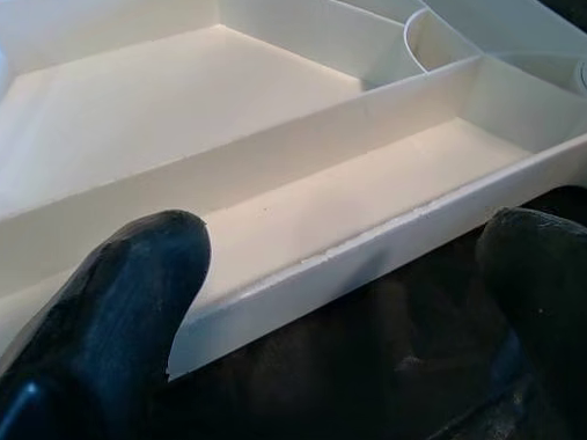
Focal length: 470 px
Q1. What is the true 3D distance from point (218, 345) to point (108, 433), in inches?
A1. 2.7 inches

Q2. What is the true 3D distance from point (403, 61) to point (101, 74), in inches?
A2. 5.3 inches

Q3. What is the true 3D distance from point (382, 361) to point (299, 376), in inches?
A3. 1.0 inches

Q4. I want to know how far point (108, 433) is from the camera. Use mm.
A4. 63 millimetres

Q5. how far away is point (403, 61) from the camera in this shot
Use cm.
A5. 19.9 centimetres

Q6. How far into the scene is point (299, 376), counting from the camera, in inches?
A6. 5.4 inches

